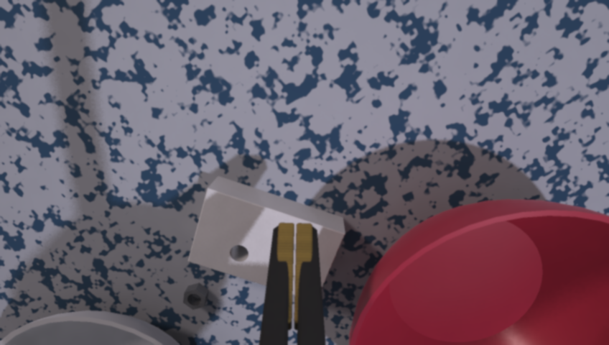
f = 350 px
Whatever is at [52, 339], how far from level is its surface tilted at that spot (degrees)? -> 36°.
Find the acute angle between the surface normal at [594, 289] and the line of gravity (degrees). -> 60°.
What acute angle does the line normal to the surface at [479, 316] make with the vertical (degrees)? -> 0°.
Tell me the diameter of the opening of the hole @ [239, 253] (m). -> 0.01 meters.
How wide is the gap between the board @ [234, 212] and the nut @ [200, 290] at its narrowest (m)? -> 0.03 meters.
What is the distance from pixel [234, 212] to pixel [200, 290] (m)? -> 0.07 meters.
